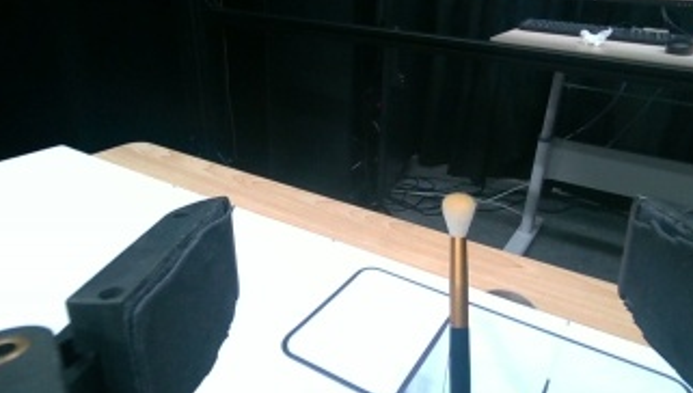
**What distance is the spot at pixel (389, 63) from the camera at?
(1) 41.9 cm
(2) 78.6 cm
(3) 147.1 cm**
3

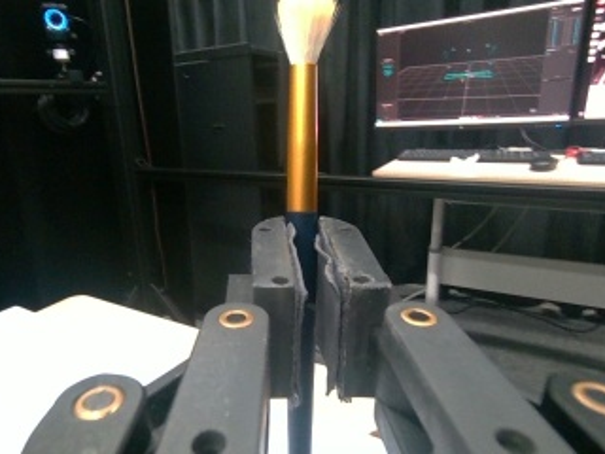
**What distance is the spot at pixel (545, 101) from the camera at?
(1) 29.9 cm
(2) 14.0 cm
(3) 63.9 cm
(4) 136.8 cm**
4

